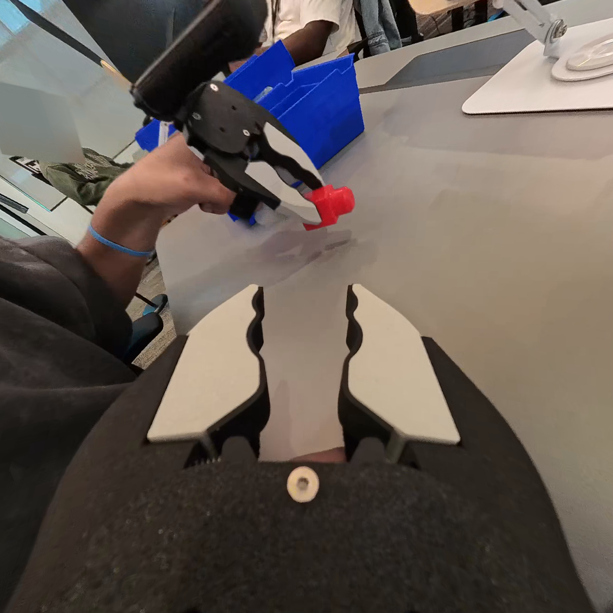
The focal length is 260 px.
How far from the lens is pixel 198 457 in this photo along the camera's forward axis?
0.06m

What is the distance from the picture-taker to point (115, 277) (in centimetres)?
33.8

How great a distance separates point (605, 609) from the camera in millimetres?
103

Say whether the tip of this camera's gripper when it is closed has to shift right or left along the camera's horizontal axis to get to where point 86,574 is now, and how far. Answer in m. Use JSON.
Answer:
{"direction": "left", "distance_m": 0.033}

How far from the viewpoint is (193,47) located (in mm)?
162

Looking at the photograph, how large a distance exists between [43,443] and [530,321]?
35.5 cm

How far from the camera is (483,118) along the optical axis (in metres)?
0.32

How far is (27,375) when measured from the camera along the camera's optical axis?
216 mm

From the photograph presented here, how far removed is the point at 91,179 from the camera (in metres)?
1.74

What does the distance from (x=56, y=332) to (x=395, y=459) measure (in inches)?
13.07

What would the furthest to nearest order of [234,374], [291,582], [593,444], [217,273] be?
1. [217,273]
2. [593,444]
3. [234,374]
4. [291,582]

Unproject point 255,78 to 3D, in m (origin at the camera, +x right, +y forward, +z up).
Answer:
(-0.155, 0.780, 0.692)

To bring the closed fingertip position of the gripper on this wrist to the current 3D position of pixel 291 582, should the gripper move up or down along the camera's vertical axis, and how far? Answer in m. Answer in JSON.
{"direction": "down", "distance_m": 0.051}

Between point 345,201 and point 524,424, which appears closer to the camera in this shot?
point 524,424

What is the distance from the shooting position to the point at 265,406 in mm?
75

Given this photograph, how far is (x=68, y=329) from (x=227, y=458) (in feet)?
1.14

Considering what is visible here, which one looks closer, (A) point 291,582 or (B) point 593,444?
(A) point 291,582

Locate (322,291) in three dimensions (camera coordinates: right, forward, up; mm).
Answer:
(18, 280, 16)

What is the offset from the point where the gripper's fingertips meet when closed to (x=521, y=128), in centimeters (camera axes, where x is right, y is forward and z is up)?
(23.2, 13.3, 18.2)

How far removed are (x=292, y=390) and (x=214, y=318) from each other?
0.15 metres

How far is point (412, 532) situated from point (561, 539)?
28mm

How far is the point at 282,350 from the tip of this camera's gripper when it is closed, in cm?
13.1

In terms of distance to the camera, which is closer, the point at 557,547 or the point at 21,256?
the point at 557,547

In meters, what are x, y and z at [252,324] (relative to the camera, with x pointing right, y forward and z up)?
(-0.021, 0.097, -0.007)

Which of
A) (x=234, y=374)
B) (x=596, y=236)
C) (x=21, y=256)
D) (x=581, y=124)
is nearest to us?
(x=234, y=374)

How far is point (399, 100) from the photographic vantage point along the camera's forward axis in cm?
45.5

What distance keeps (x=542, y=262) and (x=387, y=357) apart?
0.19 meters
